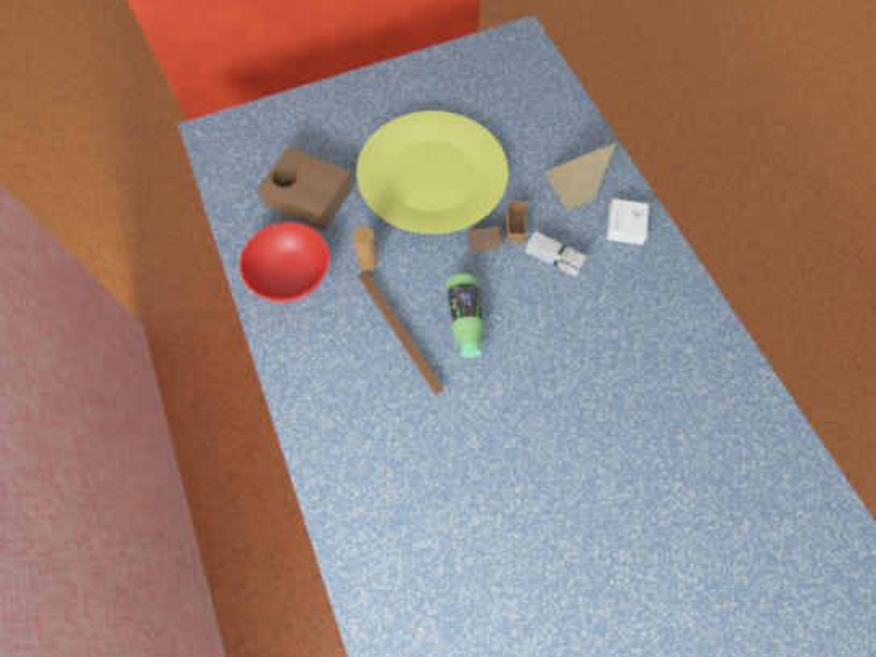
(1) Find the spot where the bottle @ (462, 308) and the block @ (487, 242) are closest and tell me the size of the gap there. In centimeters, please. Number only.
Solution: 6.6
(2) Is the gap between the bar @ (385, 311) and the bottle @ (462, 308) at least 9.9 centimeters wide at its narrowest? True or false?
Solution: false
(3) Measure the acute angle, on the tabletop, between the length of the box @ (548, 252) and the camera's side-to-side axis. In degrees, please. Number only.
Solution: 31
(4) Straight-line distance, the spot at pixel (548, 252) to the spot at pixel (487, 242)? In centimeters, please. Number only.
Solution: 10.0
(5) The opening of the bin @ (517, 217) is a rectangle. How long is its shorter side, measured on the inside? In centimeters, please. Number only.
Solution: 2.8
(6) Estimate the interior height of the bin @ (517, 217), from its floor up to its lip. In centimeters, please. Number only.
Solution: 2.4
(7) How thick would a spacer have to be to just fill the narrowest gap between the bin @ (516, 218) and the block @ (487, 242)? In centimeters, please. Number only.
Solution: 1.1
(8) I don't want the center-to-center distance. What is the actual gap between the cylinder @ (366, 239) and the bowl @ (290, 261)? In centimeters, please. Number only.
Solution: 4.2
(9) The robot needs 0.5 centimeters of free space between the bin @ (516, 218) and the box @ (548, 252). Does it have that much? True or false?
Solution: true
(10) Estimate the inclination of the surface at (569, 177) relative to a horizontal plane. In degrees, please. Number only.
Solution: 90
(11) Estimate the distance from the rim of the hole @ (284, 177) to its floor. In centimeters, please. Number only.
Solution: 3.7
